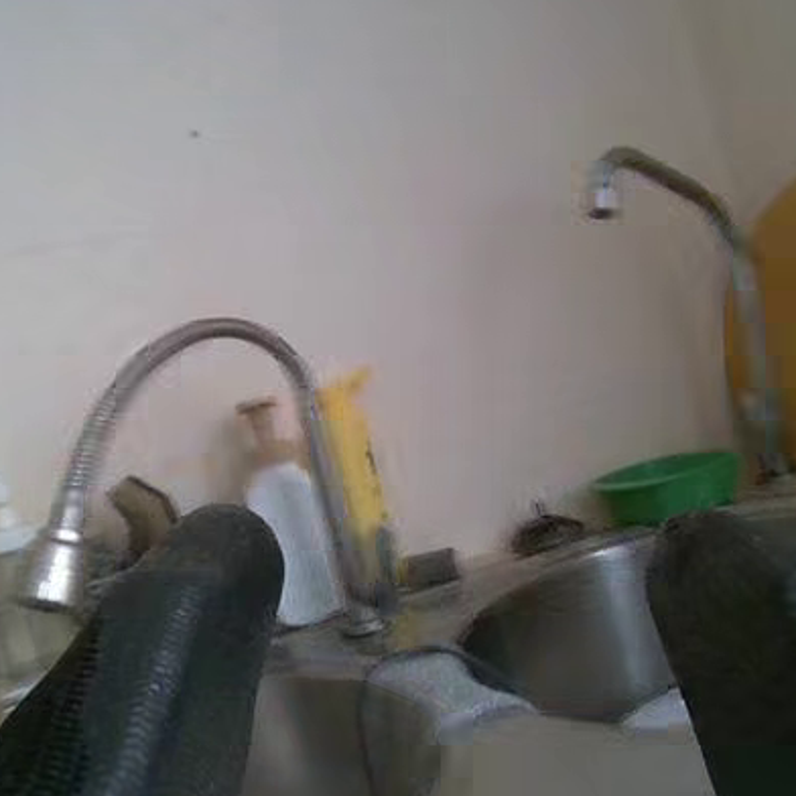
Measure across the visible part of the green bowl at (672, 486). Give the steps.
True size ~ 12.9 cm
Opposite edges: (606, 503), (740, 470)
Size in the image = sqrt((740 - 606)**2 + (503 - 470)**2) = 138 px
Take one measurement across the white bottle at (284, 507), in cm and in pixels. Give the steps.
True size ~ 18.9 cm
Opposite edges: (254, 400), (316, 621)
Size in the image = sqrt((316 - 254)**2 + (621 - 400)**2) = 230 px
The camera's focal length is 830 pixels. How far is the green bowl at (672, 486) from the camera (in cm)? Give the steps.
Depth = focal length * true size / size in the image = 830 * 12.9 / 138 = 77.6 cm
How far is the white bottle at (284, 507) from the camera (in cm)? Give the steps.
Depth = focal length * true size / size in the image = 830 * 18.9 / 230 = 68.2 cm
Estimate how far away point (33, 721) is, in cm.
6.1
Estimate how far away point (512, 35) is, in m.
0.853
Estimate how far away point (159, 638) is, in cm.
6.7
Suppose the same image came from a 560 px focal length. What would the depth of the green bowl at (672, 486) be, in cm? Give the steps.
Depth = focal length * true size / size in the image = 560 * 12.9 / 138 = 52.3 cm
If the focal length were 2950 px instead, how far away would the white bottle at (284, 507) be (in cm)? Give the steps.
Depth = focal length * true size / size in the image = 2950 * 18.9 / 230 = 242.4 cm
